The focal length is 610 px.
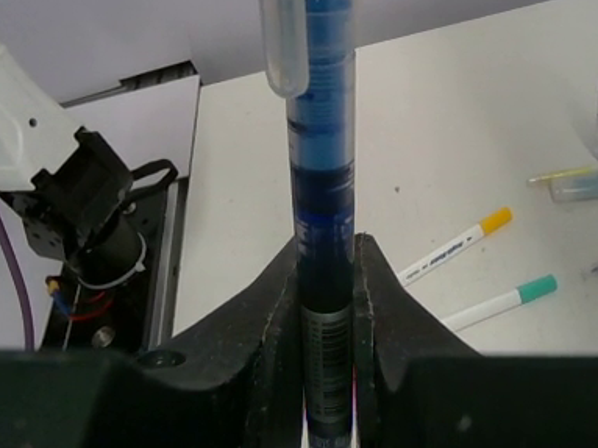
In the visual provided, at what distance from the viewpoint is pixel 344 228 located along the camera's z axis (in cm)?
9.8

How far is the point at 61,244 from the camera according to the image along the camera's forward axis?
49.4cm

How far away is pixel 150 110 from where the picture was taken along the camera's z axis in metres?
0.76

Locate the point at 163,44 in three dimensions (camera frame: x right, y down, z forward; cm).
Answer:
(-16.9, -22.6, 77.2)

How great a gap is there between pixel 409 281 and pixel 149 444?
455 mm

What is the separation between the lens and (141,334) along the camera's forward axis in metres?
0.53

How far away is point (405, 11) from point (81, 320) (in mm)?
512

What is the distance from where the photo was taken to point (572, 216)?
486 mm

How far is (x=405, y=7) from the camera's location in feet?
2.43

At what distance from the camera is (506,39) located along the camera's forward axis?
66.3 cm

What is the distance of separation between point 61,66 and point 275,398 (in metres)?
0.80

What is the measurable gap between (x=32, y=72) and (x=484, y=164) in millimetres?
582

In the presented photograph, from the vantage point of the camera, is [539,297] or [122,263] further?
[122,263]

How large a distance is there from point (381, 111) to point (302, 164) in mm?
569

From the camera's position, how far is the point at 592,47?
0.61 metres

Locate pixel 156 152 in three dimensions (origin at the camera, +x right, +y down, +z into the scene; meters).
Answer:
(-0.156, -0.081, 0.694)

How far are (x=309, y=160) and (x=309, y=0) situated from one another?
24mm

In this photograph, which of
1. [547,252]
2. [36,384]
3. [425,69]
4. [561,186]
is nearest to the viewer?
[36,384]

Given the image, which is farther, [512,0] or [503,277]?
[512,0]

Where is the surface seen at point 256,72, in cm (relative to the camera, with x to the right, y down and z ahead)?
(-5.1, -18.8, 75.4)

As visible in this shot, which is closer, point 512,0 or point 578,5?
point 578,5

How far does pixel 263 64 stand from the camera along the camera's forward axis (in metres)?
0.80

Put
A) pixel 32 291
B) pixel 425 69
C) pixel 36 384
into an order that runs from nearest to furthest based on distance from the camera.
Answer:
1. pixel 36 384
2. pixel 32 291
3. pixel 425 69
